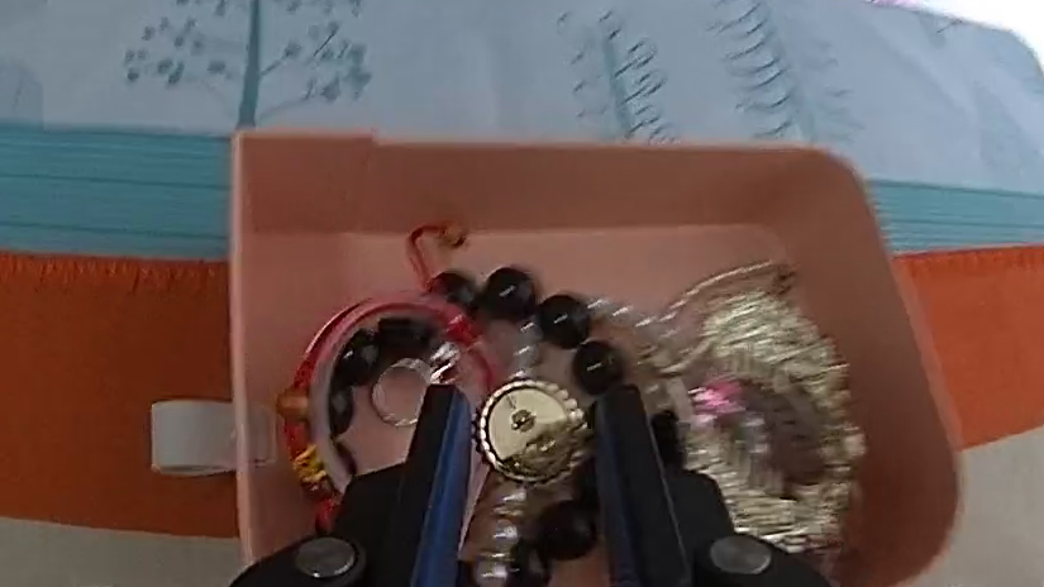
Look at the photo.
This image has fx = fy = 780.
The direction from the small round gold pendant at 529,430 to the pink box at 558,187 in the image: down or up? Answer: Up
Is the width of the small round gold pendant at 529,430 smaller than 40 mm? True or false? Answer: True
When the small round gold pendant at 529,430 is moved over to the pink box at 558,187, does it end up farther from the camera or closer to it? Answer: Farther
